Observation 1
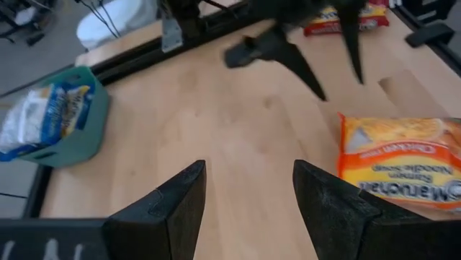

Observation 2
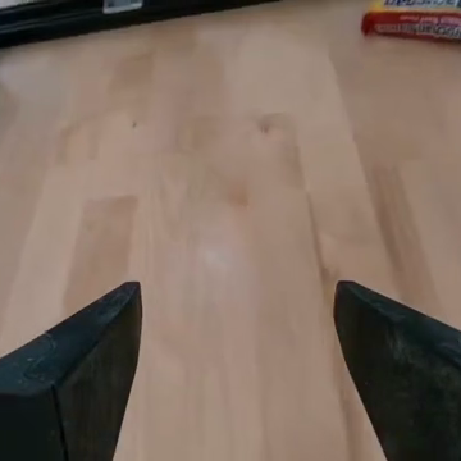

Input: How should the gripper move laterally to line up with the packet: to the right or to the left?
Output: right
